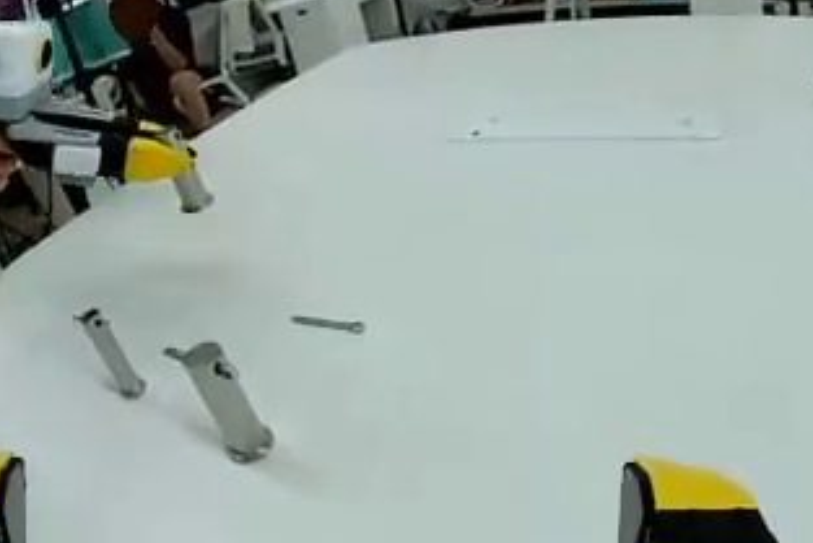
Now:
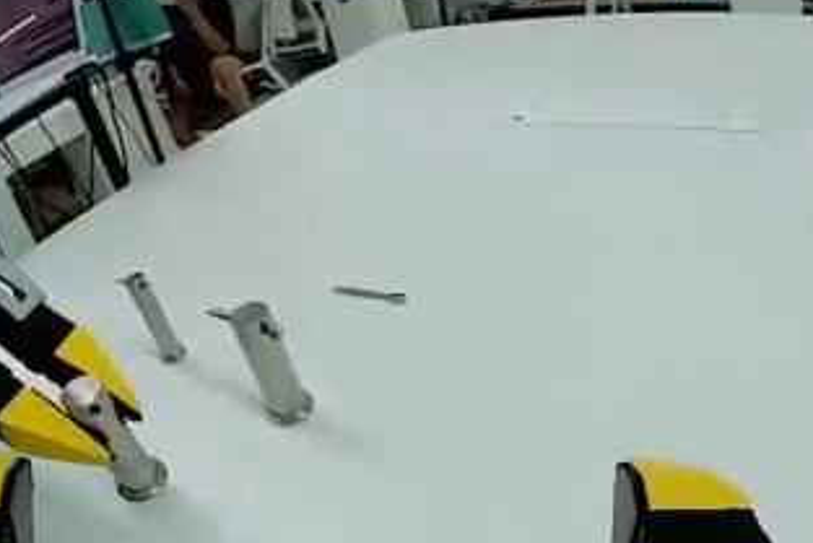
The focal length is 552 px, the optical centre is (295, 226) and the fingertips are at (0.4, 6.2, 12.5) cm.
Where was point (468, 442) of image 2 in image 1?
[432, 474]
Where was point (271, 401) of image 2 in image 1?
[230, 439]
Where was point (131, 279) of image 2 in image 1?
[87, 316]
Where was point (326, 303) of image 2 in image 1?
[284, 333]
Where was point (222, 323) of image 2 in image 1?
[176, 364]
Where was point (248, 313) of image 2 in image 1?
[202, 353]
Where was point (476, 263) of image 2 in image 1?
[438, 286]
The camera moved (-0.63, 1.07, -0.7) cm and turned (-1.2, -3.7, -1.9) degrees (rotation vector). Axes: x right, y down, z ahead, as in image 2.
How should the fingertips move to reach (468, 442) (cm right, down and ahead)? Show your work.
In image 1: (432, 474)
Lens distortion: too large to triangulate
Estimated depth ≈ 22.1 cm
Right of the camera ≈ 7.6 cm
Down from the camera ≈ 9.5 cm
Offset = (right, down, depth) − fingertips = (7.6, 9.5, 22.1) − (0.4, 6.2, 12.5) = (7.2, 3.3, 9.6) cm
Between the fingers? no
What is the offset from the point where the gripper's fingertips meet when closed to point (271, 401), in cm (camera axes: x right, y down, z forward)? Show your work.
In image 1: (230, 439)
Lens distortion: too large to triangulate
Estimated depth ≈ 26.5 cm
Right of the camera ≈ -1.2 cm
Down from the camera ≈ 8.7 cm
Offset = (right, down, depth) − fingertips = (-1.2, 8.7, 26.5) − (0.4, 6.2, 12.5) = (-1.6, 2.5, 14.0) cm
Between the fingers? no
